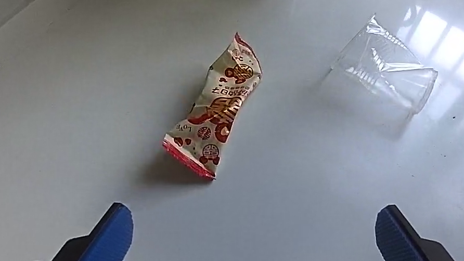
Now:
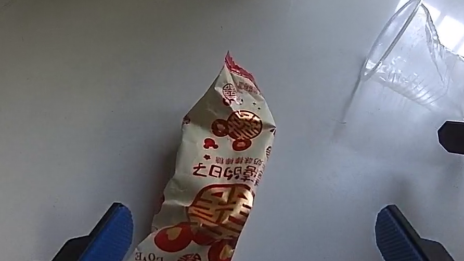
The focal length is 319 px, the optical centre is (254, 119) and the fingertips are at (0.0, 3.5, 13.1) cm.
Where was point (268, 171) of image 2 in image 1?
[253, 96]
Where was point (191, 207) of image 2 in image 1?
[209, 107]
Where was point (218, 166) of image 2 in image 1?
[226, 89]
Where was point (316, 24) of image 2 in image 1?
[305, 22]
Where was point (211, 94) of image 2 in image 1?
[226, 54]
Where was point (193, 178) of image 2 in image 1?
[211, 94]
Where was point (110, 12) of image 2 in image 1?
[163, 7]
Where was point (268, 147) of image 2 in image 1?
[254, 83]
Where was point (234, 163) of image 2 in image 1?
[234, 88]
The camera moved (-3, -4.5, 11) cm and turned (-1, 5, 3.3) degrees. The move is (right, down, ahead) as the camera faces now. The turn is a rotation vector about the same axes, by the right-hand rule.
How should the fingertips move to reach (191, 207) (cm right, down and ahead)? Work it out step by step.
In image 1: (209, 107)
Lens distortion: small
With the camera's turn undone = (209, 107) rotated by (1, -5, -3.3) degrees = (179, 105)
Disparity in y = 105 - 207 = -102 px
Pixels from centre = 105 - 119 = -14 px
Depth = (focal length · move down - pixels from centre · move ahead) / disparity = (319 · (-4.5) - (-14) · 11) / (-102) = (-1435.5 - (-154)) / (-102) = -1281.5 / (-102) = 12.6 cm
Right of the camera ≈ -2.6 cm
Down from the camera ≈ 3.6 cm
Offset = (right, down, depth) - fingertips = (-2.6, 3.6, 12.6) - (0.0, 3.5, 13.1) = (-2.6, 0.1, -0.5) cm
Between the fingers? maybe
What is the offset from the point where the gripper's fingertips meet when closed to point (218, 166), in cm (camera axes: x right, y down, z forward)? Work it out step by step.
In image 1: (226, 89)
Lens distortion: small
With the camera's turn undone = (226, 89) rotated by (1, -5, -3.3) degrees = (196, 85)
Disparity in y = 85 - 166 = -81 px
Pixels from centre = 85 - 119 = -34 px
Depth = (focal length · move down - pixels from centre · move ahead) / disparity = (319 · (-4.5) - (-34) · 11) / (-81) = (-1435.5 - (-374)) / (-81) = -1061.5 / (-81) = 13.1 cm
Right of the camera = (x - centre x) · depth / focal length = (218 - 254) · 13.1 / 319 = -1.5 cm
Down from the camera = (y - centre y) · depth / focal length = (166 - 119) · 13.1 / 319 = 1.9 cm
Offset = (right, down, depth) - fingertips = (-1.5, 1.9, 13.1) - (0.0, 3.5, 13.1) = (-1.5, -1.6, 0.0) cm
Between the fingers? maybe
